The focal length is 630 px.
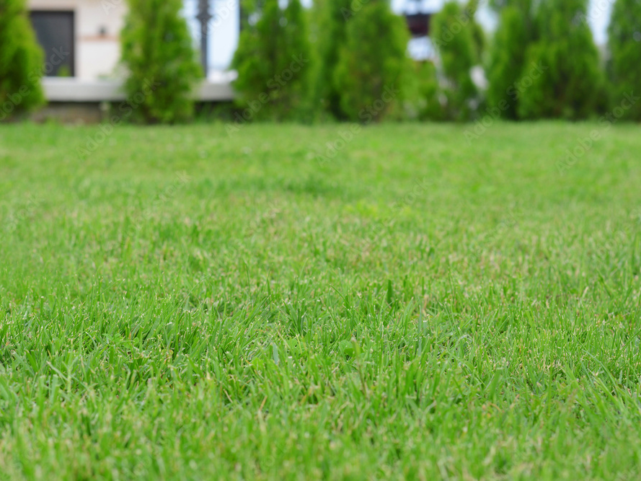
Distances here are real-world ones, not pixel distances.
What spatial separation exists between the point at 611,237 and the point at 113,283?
272 centimetres

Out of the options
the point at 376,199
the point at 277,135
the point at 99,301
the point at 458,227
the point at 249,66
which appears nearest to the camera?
the point at 99,301

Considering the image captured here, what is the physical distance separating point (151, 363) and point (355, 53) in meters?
10.3

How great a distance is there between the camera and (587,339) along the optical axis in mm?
2191

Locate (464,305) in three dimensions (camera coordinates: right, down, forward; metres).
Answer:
(0.58, 0.26, 2.54)

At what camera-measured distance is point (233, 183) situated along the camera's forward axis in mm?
5022

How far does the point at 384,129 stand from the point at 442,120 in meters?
3.38

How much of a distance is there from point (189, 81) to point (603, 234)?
28.2 ft

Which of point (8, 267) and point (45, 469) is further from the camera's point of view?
point (8, 267)

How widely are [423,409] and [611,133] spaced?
8.73 m

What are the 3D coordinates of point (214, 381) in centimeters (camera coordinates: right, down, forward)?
(-31, 41, 183)

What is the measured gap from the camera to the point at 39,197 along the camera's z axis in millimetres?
4492

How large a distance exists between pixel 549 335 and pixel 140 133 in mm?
7378

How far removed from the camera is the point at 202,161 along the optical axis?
6.44 m

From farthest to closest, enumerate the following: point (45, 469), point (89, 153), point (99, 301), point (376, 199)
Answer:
point (89, 153) > point (376, 199) > point (99, 301) > point (45, 469)

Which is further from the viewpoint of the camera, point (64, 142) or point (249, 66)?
point (249, 66)

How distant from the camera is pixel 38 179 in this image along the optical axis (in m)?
5.38

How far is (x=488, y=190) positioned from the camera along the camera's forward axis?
5.10 meters

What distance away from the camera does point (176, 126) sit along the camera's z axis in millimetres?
9988

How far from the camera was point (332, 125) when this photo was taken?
1059 centimetres

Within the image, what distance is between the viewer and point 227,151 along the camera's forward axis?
6.92m

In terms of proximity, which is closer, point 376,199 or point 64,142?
point 376,199

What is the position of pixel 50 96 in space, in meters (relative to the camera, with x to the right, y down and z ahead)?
(-4.89, -2.59, 11.35)
